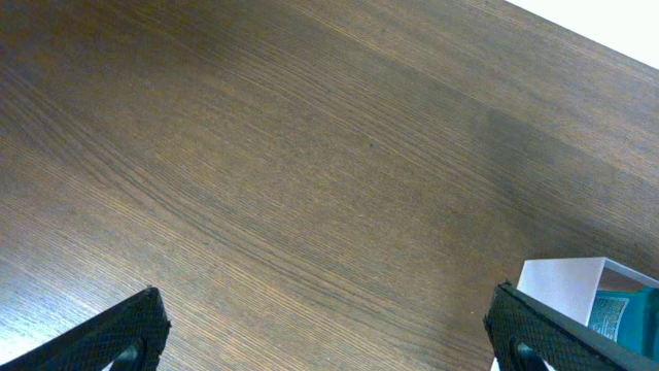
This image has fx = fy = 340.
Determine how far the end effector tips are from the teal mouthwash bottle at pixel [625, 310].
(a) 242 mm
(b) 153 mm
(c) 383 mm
(a)
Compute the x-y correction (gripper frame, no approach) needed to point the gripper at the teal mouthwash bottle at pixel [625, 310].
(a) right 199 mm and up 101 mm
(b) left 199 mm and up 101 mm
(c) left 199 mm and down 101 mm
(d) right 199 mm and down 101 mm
(d)
